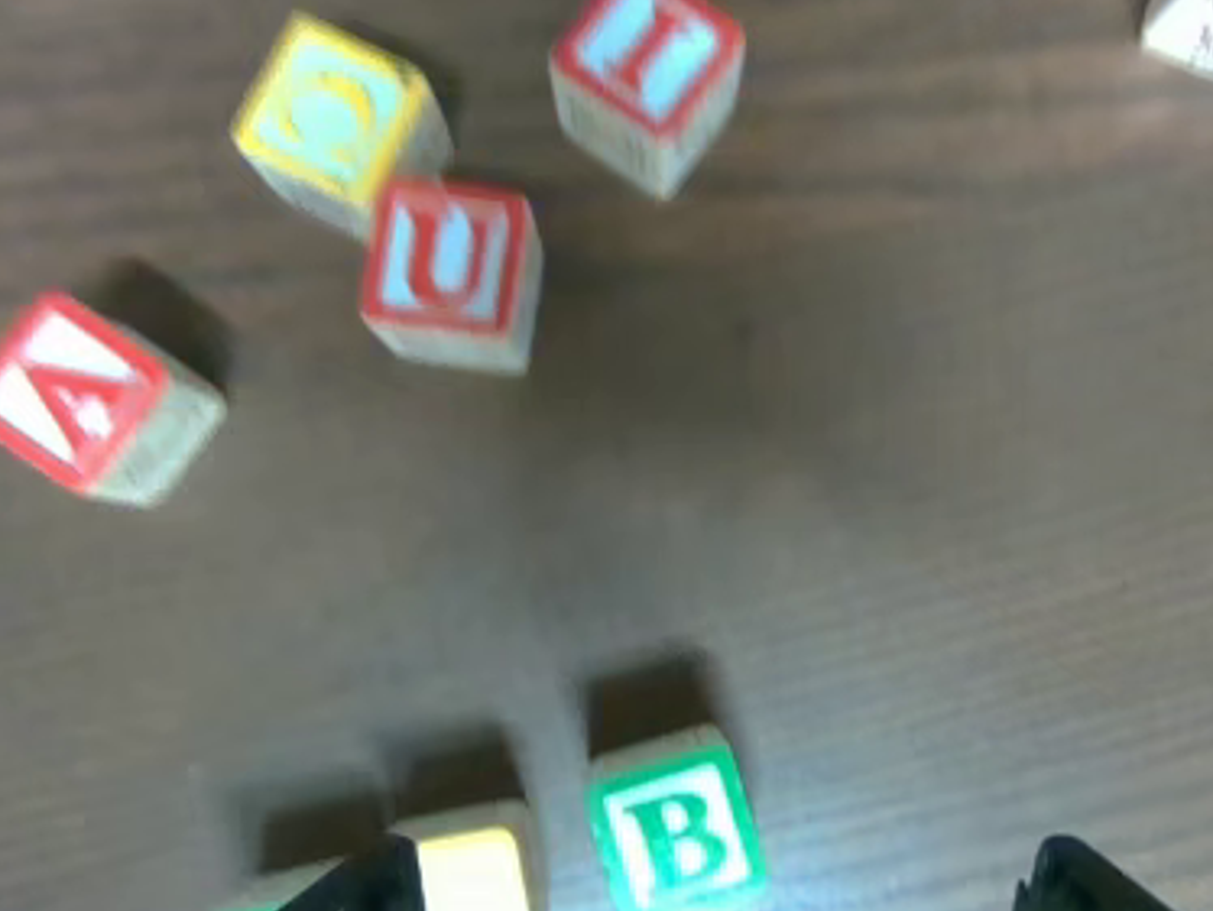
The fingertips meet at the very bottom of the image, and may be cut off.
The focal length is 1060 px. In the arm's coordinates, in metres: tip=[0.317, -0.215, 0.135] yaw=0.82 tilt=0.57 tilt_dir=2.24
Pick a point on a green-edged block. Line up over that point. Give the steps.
Green-edged block: at (676, 831)
Spot straight below the gripper: (653, 757)
Offset right in the picture ≈ 0.004 m
Offset up in the picture ≈ -0.015 m
Picture right, in the arm's axes = (cos(yaw), sin(yaw)) = (cos(0.82), sin(0.82)) = (0.682, 0.731)
Picture up, in the arm's axes = (-sin(yaw), cos(yaw)) = (-0.731, 0.682)
Move = offset right * picture right + offset up * picture up = 0.004 * (0.682, 0.731) + (-0.015) * (-0.731, 0.682) = (0.014, -0.007) m
New position = tip + move = (0.317, -0.215) + (0.014, -0.007) = (0.331, -0.222) m
Length of the move = sqrt(0.014^2 + (-0.007)^2) = 0.016 m
Lined up already (within 0.02 m)? 0.016 < 0.02, so yes
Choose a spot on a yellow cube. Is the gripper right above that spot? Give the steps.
Yellow cube: at (342, 124)
Spot straight below the gripper: (653, 757)
Offset right in the picture ≈ -0.064 m
Offset up in the picture ≈ 0.124 m
Picture right, in the arm's axes = (cos(yaw), sin(yaw)) = (cos(0.82), sin(0.82)) = (0.682, 0.731)
Picture up, in the arm's axes = (-sin(yaw), cos(yaw)) = (-0.731, 0.682)
Move = offset right * picture right + offset up * picture up = -0.064 * (0.682, 0.731) + 0.124 * (-0.731, 0.682) = (-0.134, 0.038) m
New position = tip + move = (0.317, -0.215) + (-0.134, 0.038) = (0.183, -0.177) m
Length of the move = sqrt((-0.134)^2 + 0.038^2) = 0.139 m
Lined up (within 0.02 m)? 0.139 >= 0.02, so no
